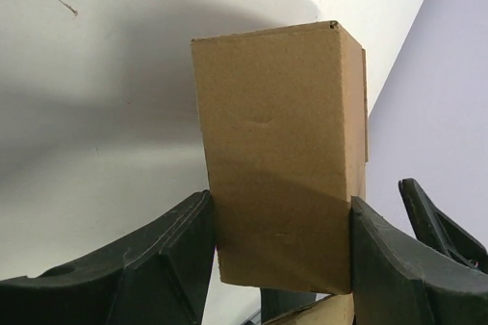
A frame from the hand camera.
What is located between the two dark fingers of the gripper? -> A brown cardboard box.
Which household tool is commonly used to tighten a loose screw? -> A screwdriver.
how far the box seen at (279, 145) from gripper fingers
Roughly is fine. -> Approximately 3 cm.
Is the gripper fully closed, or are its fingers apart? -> Its fingers are apart, around an object.
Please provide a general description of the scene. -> Two dark gripper fingers are positioned on either side of a brown cardboard box. Behind it is a pale, smooth surface with soft shadows, and part of another brown object is visible at the bottom edge. A further dark object appears at the right side of the view.
